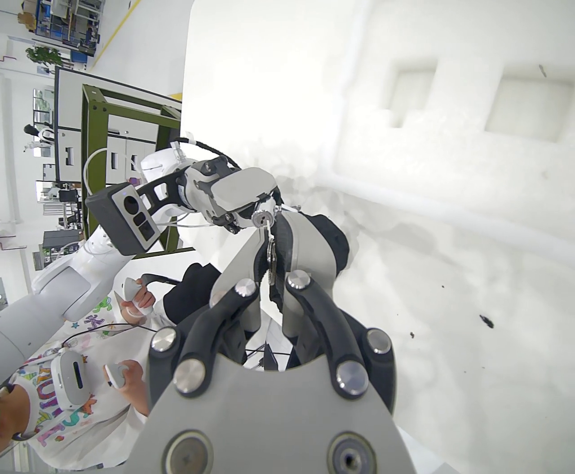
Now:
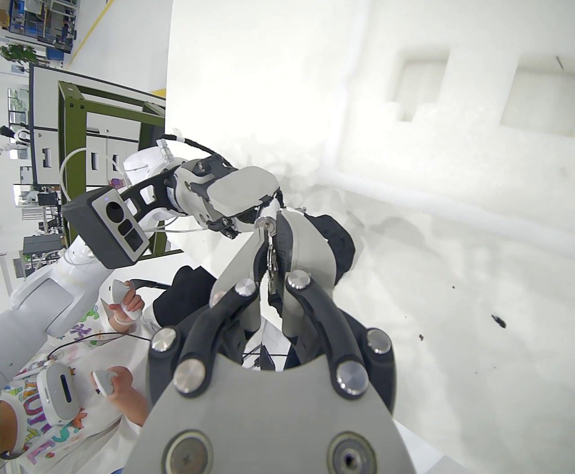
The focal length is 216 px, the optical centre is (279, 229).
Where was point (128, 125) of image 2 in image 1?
[147, 128]
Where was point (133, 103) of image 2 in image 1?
[152, 107]
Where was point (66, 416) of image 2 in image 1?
[77, 401]
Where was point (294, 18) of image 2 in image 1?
[300, 30]
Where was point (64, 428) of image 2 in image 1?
[75, 413]
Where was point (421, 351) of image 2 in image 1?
[412, 349]
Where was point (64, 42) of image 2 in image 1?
[87, 46]
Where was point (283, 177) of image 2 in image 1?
[287, 179]
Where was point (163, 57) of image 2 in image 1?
[181, 62]
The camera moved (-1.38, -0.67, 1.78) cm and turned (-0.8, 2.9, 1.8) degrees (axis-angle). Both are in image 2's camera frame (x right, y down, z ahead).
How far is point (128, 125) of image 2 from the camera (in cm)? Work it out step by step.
In image 1: (147, 128)
Lens distortion: small
With the camera's turn undone = (147, 128) rotated by (0.8, -2.9, -1.8) degrees = (127, 125)
Parallax in x = 127 - 128 = -1 px, too small to triangulate
Depth by eye ~ 158.0 cm
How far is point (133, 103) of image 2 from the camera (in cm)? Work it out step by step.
In image 1: (152, 107)
Lens distortion: too large to triangulate
Depth by eye ~ 93.9 cm
